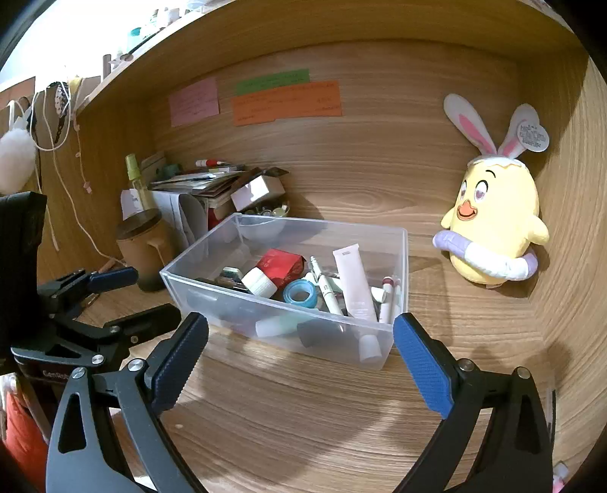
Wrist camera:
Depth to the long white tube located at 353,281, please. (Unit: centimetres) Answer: Approx. 25.4 centimetres.
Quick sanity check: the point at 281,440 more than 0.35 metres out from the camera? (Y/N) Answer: N.
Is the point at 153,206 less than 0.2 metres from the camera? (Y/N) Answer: N.
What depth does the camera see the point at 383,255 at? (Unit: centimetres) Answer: Approx. 29.9 centimetres.
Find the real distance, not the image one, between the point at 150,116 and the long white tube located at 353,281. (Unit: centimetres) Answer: Approx. 60.5 centimetres.
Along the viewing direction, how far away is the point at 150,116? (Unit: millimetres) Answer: Approx. 435 millimetres.
